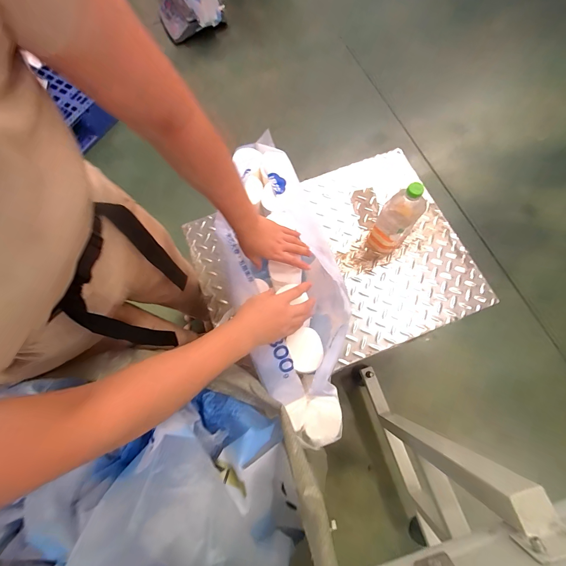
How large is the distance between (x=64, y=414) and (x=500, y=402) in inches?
53.63

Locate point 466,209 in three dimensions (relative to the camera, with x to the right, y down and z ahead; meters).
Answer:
(0.827, -0.332, 1.326)

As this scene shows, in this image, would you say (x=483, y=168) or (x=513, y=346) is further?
(x=483, y=168)

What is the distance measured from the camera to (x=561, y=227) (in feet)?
4.751

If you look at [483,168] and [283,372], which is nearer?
[283,372]

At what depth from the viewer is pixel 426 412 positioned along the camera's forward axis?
1.123 m

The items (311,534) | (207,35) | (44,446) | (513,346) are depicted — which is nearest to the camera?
(44,446)

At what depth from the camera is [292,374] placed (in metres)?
0.522

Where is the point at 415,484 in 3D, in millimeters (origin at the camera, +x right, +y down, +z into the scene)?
(389, 591, 861)

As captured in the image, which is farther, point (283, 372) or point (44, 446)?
point (283, 372)

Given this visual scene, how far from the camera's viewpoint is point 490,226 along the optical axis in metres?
1.294

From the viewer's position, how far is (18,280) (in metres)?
0.201

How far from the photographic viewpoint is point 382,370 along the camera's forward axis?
3.718ft

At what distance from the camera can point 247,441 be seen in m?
0.377

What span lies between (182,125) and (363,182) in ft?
2.040

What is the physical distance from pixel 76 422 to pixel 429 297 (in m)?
0.708

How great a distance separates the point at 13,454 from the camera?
0.207 metres

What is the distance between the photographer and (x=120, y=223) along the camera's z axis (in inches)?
15.09

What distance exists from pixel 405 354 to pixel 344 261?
0.610 metres

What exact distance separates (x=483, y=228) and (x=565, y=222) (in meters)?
0.522

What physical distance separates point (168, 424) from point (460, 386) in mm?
1152

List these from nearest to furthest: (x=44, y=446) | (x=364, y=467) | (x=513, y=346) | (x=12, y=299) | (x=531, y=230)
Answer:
(x=12, y=299), (x=44, y=446), (x=364, y=467), (x=513, y=346), (x=531, y=230)

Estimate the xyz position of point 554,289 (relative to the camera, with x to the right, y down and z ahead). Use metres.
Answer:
(1.109, 0.026, 1.204)
